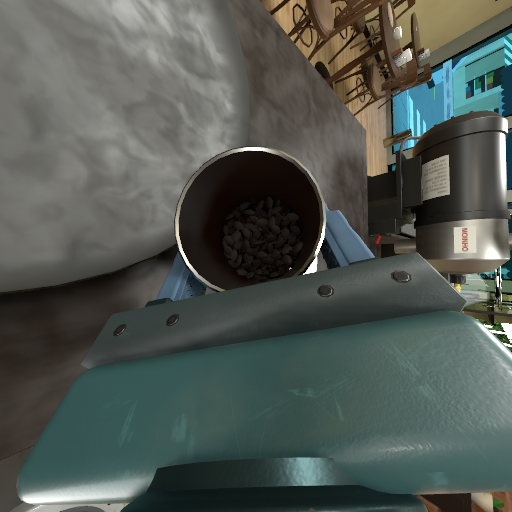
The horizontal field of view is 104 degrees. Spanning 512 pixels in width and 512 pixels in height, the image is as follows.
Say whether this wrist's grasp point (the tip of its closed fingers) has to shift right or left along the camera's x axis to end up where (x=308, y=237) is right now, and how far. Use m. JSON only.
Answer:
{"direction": "right", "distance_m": 0.034}

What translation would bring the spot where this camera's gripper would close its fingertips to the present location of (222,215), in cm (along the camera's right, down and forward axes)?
(-2.6, -0.4, 0.0)

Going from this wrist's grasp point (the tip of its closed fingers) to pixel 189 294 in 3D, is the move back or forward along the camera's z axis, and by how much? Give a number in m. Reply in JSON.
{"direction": "back", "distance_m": 0.048}

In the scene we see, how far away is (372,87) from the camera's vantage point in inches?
98.65

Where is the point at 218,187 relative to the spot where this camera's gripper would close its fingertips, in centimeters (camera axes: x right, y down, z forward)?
(-2.4, -1.6, -2.7)

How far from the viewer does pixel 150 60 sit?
18.2 cm

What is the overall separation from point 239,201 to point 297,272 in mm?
86

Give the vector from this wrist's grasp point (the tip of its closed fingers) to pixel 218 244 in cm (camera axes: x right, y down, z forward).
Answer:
(-3.0, 1.7, 0.3)

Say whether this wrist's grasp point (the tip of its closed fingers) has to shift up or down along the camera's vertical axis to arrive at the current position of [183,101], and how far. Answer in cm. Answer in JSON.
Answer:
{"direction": "up", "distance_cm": 13.1}

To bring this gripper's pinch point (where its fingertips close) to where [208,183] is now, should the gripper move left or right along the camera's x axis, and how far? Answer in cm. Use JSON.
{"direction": "left", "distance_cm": 2.8}

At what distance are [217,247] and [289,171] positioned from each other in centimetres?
7.6

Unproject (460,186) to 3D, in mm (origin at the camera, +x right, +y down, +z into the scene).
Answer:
(473, -161, 460)

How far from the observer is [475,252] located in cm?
44.2

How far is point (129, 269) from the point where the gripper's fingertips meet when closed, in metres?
0.119

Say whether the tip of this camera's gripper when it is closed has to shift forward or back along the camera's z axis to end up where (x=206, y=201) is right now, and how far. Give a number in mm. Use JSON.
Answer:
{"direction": "back", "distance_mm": 27}

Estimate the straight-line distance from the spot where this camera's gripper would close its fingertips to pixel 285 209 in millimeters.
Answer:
32

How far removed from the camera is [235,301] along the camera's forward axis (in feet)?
0.215

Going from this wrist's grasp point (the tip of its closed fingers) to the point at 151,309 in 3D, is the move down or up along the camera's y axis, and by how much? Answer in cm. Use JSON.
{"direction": "down", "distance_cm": 4.6}

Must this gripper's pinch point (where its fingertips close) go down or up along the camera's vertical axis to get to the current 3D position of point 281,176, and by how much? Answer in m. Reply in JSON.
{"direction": "up", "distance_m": 0.020}

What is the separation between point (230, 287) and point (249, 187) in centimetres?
7.3
